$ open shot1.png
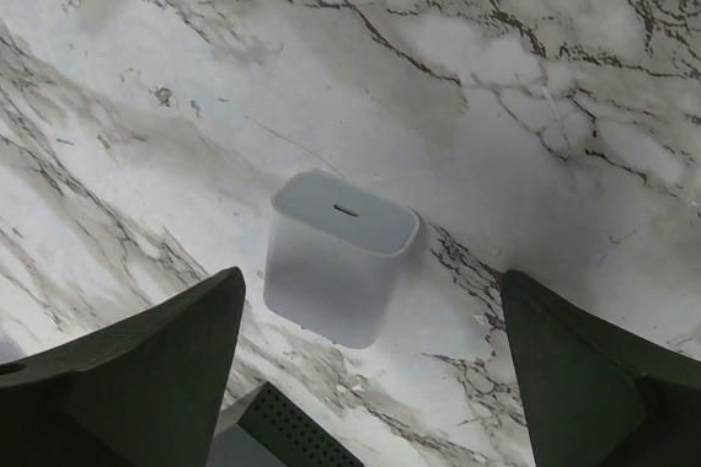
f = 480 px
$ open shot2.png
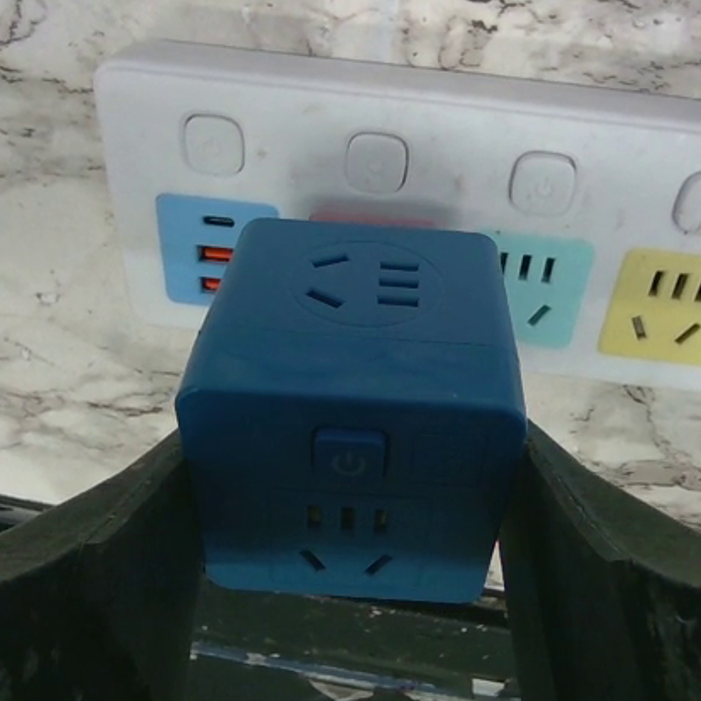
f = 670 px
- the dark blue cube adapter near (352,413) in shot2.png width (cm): 5.9
